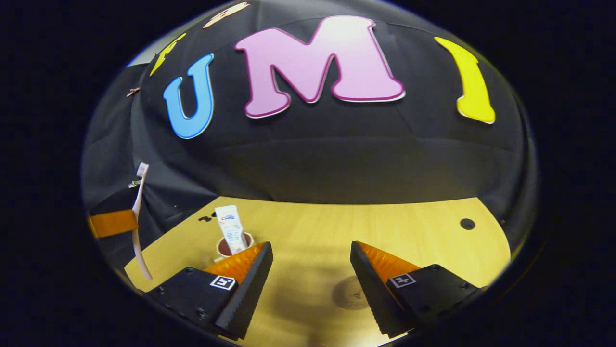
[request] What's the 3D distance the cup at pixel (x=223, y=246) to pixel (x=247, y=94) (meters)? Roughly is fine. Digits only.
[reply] 0.39
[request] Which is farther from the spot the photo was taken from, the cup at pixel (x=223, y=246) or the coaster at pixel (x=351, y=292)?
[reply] cup
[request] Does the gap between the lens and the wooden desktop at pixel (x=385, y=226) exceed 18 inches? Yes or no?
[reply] no
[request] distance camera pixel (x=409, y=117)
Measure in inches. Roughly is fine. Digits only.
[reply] 11
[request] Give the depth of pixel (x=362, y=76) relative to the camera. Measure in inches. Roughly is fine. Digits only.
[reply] 9
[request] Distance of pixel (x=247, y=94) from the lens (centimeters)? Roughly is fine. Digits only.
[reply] 31
